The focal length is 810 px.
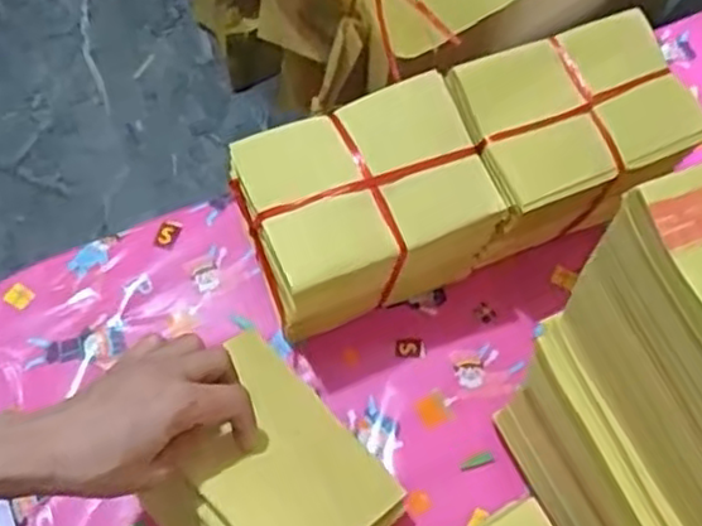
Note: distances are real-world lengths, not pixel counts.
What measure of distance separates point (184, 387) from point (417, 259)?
196 millimetres

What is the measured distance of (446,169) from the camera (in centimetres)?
56.9

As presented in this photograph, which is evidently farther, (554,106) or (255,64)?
(255,64)

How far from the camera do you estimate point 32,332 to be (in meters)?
0.643

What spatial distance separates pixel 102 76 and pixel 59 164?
21.9 cm

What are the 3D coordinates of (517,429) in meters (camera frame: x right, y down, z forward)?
(0.113, 0.114, 0.557)

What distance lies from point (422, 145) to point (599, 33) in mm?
158

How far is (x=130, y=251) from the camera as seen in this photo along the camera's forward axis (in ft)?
2.180

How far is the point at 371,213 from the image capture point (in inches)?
21.48

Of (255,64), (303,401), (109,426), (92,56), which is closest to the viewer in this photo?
(109,426)

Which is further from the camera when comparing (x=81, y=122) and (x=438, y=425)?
(x=81, y=122)

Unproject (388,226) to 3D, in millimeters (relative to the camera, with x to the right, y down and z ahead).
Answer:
(25, -24, 542)

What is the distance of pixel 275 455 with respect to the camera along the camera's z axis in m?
0.561

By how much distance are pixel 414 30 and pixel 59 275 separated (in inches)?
15.65

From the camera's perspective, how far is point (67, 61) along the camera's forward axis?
1624mm

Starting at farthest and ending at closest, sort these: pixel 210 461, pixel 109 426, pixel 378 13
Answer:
pixel 378 13 > pixel 210 461 > pixel 109 426

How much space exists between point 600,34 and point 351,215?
0.240m

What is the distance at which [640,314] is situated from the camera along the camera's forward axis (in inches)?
15.70

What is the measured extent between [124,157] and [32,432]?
1.182 meters

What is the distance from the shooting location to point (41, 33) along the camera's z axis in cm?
167.7

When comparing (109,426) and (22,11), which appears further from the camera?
(22,11)

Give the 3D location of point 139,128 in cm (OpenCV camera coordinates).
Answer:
(-41.8, -26.7, 160.2)

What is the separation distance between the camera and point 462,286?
0.664 metres
